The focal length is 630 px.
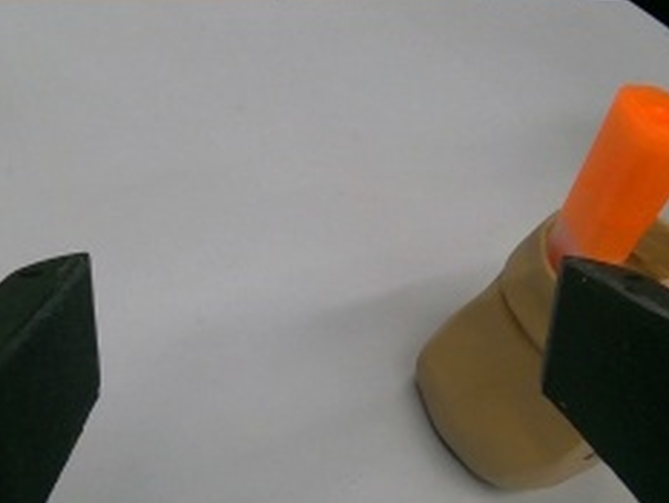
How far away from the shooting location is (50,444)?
80 mm

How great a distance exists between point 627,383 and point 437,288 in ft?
0.636

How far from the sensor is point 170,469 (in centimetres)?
18.9

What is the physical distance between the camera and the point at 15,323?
0.077 m

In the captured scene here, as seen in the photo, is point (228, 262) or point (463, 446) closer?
point (463, 446)

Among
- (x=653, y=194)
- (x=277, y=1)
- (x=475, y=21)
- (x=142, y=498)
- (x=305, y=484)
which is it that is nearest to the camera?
(x=653, y=194)

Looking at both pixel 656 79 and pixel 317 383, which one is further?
pixel 656 79

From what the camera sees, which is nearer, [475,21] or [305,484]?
[305,484]

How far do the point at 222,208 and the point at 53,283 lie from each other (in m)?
0.188

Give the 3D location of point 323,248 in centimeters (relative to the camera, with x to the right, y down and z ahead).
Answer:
(-0.6, -0.1, 27.7)

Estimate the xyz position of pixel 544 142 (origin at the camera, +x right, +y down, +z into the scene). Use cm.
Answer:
(12.8, -6.7, 40.0)

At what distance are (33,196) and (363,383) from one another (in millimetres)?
152

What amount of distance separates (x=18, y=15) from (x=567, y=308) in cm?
33.0

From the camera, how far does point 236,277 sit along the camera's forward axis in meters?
0.251

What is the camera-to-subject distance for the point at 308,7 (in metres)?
0.427

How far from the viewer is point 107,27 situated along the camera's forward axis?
0.341 m

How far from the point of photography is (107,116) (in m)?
0.292

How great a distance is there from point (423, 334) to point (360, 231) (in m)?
0.059

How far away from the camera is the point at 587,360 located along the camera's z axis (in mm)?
97

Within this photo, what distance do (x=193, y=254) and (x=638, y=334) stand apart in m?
0.192

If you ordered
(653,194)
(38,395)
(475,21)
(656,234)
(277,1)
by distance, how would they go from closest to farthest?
(38,395) → (653,194) → (656,234) → (277,1) → (475,21)

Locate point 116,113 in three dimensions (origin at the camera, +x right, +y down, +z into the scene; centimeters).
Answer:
(-10.5, -6.6, 29.5)

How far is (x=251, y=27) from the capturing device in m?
0.387
